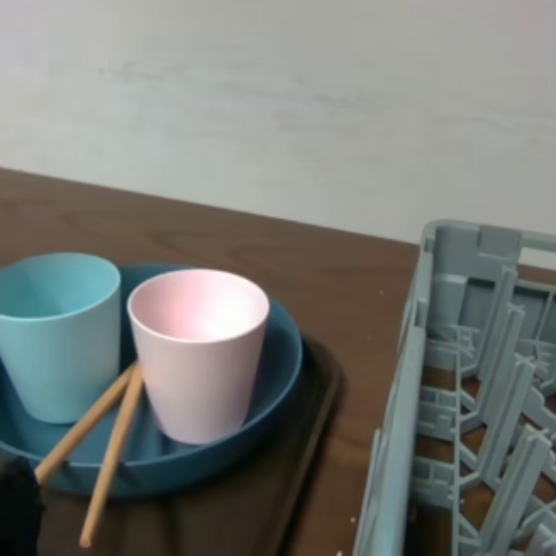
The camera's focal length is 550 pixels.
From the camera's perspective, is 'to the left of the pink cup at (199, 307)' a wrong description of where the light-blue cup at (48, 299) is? No
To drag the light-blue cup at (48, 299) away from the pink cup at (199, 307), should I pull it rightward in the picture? No
